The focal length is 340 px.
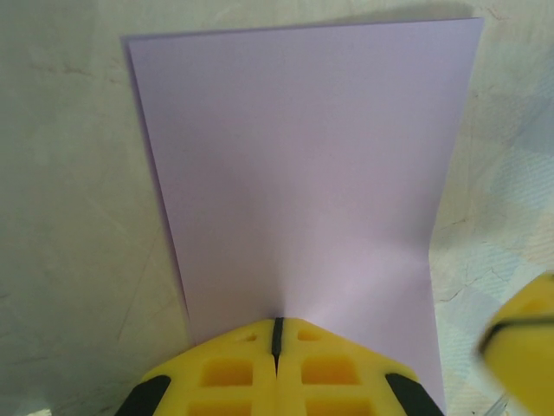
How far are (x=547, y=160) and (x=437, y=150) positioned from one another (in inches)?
4.19

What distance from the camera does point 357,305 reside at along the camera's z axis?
10.4cm

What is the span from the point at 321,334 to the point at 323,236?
0.076ft

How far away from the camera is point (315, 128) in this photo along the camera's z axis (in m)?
0.07

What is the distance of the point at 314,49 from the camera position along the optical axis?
0.06m

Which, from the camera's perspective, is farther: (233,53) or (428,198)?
(428,198)

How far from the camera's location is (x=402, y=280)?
114 mm

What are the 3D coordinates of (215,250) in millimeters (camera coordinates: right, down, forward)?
(-11, 8, 69)

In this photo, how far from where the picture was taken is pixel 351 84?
0.07 metres

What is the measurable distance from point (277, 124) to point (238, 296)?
39 millimetres

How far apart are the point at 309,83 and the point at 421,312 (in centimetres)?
10.8

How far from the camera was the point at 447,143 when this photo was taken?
0.10m

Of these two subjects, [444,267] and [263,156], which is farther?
[444,267]

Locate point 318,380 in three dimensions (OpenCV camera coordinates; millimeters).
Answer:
(10, 37, 72)

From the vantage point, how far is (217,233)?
0.223 feet

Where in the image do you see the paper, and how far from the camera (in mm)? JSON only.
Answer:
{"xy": [303, 173], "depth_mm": 74}

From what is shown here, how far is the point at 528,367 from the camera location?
8.6cm

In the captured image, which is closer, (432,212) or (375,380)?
(375,380)
